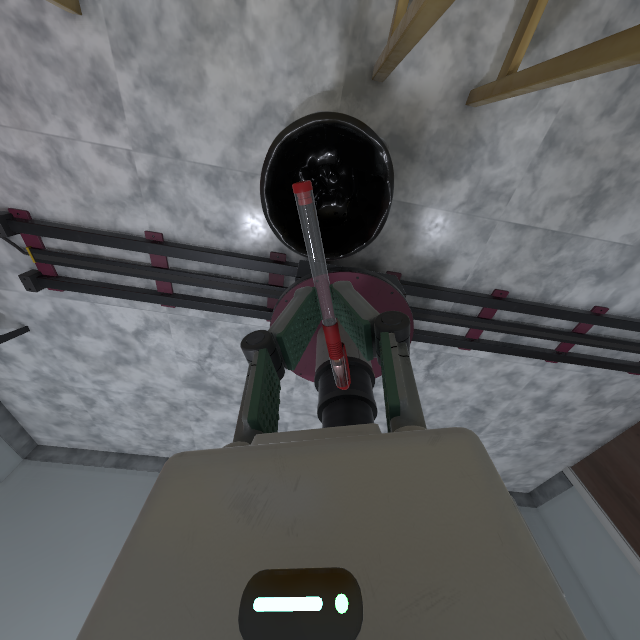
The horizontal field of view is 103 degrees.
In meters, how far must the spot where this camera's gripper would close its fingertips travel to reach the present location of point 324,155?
0.78

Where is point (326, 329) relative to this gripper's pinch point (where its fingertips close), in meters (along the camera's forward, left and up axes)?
(0.009, -0.001, -0.014)

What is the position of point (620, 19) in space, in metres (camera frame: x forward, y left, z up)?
(0.601, -0.717, 0.717)

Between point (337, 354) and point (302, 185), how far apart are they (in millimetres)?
109

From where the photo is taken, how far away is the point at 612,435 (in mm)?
1564

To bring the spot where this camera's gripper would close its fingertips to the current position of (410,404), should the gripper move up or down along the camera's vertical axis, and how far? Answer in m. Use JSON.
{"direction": "down", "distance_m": 0.036}

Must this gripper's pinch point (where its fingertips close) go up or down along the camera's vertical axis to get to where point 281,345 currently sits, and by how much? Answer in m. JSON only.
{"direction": "down", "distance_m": 0.020}

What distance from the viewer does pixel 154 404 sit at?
146.7 centimetres

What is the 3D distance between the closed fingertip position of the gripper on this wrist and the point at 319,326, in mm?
650

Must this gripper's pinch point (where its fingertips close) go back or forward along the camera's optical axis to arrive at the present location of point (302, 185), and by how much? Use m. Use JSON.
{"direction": "back", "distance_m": 0.038}

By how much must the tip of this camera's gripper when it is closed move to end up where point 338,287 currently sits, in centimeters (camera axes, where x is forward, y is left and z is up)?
(-0.9, -0.7, 1.1)

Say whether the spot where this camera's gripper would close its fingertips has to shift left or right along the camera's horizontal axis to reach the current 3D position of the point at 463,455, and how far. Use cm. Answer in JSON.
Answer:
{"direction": "right", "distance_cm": 2.5}

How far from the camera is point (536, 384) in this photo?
1.32 metres

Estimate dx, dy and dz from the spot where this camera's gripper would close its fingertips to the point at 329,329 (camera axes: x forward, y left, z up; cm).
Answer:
(0.9, -0.3, -1.4)

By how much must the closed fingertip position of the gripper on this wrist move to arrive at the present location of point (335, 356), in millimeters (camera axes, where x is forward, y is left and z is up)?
(22, -7, -34)

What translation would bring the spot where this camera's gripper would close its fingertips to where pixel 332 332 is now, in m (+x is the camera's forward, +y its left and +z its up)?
(0.010, -0.005, -0.016)

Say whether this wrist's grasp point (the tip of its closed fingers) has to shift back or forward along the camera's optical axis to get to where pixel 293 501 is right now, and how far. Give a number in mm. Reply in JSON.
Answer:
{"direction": "back", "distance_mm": 108}

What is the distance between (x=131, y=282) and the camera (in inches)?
40.16
